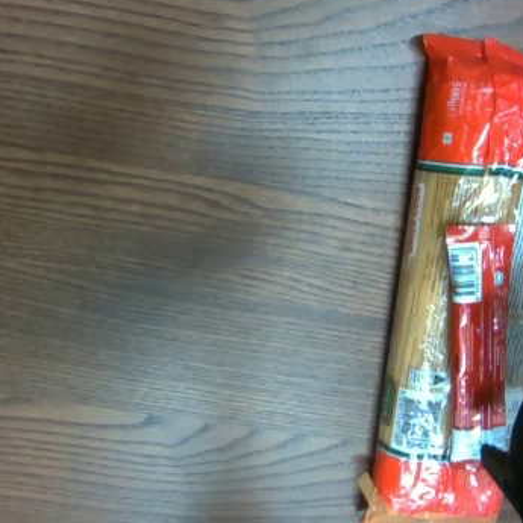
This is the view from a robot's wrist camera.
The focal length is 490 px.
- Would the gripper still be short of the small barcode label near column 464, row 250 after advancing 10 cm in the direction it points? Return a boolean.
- True
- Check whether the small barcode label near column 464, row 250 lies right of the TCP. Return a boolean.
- True
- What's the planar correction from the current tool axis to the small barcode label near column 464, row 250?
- 12.2 cm to the right; 4.6 cm down
